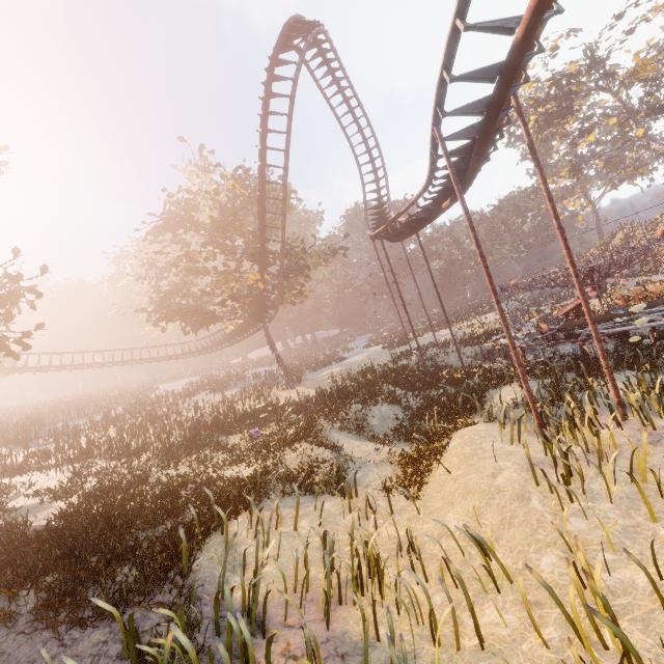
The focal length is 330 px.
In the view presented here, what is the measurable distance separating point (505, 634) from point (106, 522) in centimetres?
1024

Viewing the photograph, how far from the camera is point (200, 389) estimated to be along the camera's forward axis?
117 ft

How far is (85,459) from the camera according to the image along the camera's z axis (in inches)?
688

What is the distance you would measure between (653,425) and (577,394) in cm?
491

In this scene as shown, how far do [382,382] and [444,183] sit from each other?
11231 millimetres

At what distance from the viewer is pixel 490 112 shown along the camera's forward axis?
26.5ft

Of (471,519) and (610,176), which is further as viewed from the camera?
(610,176)

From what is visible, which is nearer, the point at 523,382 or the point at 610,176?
the point at 523,382

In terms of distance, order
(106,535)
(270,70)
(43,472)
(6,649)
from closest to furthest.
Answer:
(6,649)
(106,535)
(43,472)
(270,70)

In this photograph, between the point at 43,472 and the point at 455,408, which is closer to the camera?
the point at 455,408

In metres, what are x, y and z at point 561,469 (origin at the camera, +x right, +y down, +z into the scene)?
(5.06, 3.03, 7.31)

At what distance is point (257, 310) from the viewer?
89.6 feet

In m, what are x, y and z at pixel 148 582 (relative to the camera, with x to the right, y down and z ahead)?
(-3.68, 5.04, 6.67)

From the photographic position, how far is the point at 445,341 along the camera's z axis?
30.3 metres

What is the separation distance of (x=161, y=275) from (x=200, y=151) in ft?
36.0

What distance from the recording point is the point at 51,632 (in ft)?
19.1

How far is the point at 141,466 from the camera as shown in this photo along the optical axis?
1444 centimetres

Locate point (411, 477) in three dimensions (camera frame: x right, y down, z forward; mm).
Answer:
(2348, 4312, 9820)

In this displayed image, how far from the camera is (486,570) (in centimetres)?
540

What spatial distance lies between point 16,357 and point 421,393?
19307 mm

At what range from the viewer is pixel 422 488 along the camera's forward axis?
32.4 ft

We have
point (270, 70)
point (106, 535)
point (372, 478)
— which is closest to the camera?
point (106, 535)

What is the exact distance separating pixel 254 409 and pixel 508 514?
51.2ft
